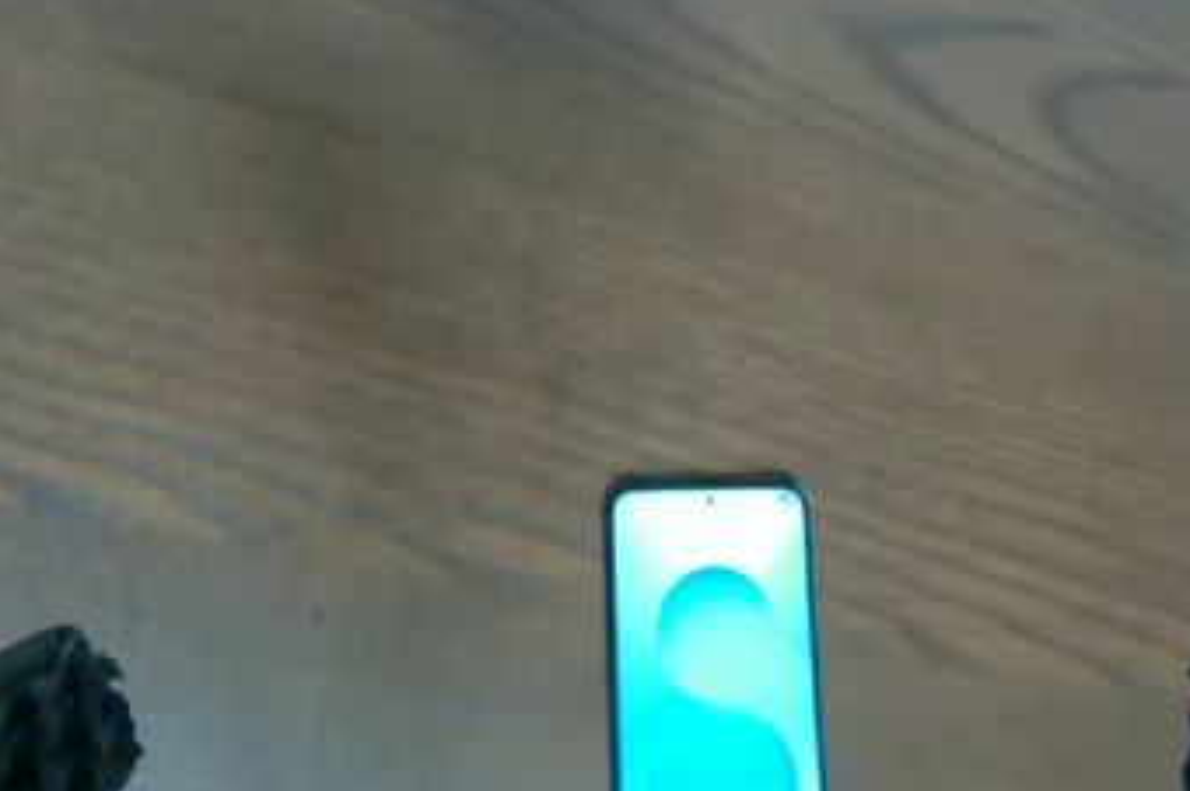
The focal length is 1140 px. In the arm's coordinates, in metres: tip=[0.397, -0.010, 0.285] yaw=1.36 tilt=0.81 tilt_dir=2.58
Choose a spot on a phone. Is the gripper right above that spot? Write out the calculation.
Phone: at (712, 586)
Going straight down, the gripper lands at: (342, 665)
Error right in the image ≈ 0.121 m
Error up in the image ≈ 0.027 m
Image right, in the arm's axes = (cos(yaw), sin(yaw)) = (cos(1.36), sin(1.36)) = (0.209, 0.978)
Image up, in the arm's axes = (-sin(yaw), cos(yaw)) = (-0.978, 0.209)
Move = error right * image right + error up * image up = 0.121 * (0.209, 0.978) + 0.027 * (-0.978, 0.209) = (-0.001, 0.124) m
Target = tip + move = (0.397, -0.010) + (-0.001, 0.124) = (0.396, 0.114) m
Distance to move = sqrt((-0.001)^2 + 0.124^2) = 0.124 m
Lined up (within 0.02 m)? 0.124 >= 0.02, so no
